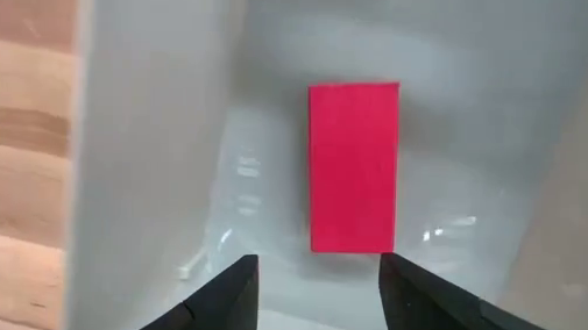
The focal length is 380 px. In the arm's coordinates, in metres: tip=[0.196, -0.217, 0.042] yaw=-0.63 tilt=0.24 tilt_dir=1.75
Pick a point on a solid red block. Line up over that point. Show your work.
Solid red block: at (354, 109)
Going straight down, the gripper lands at: (330, 240)
Gap right in the image ≈ 0.007 m
Gap up in the image ≈ 0.046 m
Image right, in the arm's axes = (cos(yaw), sin(yaw)) = (cos(-0.63), sin(-0.63)) = (0.808, -0.589)
Image up, in the arm's axes = (-sin(yaw), cos(yaw)) = (0.589, 0.808)
Move = gap right × image right + gap up × image up = 0.007 × (0.808, -0.589) + 0.046 × (0.589, 0.808) = (0.033, 0.033) m
Goal = tip + move = (0.196, -0.217) + (0.033, 0.033) = (0.229, -0.184) m
Distance to move = √(0.033² + 0.033²) = 0.047 m
Already lined up (within 0.02 m)? 0.047 ≥ 0.02, so no
